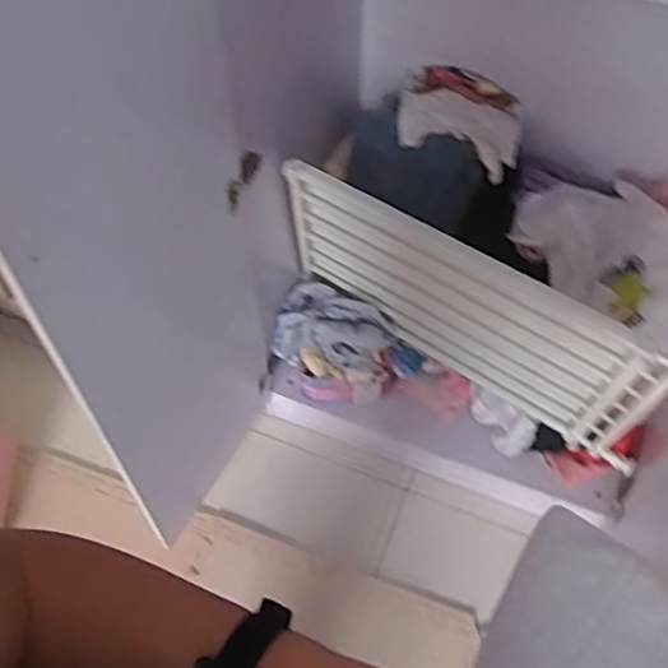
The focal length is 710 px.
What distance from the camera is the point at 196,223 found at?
1048mm

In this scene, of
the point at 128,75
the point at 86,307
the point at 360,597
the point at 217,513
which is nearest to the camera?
the point at 128,75

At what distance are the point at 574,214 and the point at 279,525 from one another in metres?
0.930

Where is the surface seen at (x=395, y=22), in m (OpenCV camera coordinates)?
(0.122, -0.613, 1.391)

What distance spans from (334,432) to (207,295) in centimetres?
56.5

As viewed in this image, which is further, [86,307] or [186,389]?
[186,389]

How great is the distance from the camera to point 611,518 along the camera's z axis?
1.422m

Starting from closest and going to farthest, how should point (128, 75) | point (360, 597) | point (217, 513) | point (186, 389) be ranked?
point (128, 75), point (186, 389), point (360, 597), point (217, 513)

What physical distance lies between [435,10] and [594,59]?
339 millimetres

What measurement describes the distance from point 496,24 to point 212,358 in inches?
34.31

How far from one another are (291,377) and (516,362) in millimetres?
519

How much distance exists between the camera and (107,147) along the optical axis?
0.870 metres

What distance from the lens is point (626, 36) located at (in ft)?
4.534

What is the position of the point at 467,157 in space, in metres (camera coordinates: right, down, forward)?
(0.248, -0.328, 1.316)

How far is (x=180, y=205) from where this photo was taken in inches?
39.48

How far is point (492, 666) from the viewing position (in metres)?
0.370

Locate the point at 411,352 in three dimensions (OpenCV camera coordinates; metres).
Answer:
(0.169, 0.041, 1.555)

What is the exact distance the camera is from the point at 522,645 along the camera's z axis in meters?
0.366

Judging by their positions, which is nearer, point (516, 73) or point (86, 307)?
point (86, 307)

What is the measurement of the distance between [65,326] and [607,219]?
98.5 cm

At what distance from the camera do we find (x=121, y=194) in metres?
0.923

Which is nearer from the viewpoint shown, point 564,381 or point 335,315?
point 564,381

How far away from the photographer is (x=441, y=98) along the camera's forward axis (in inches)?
53.43
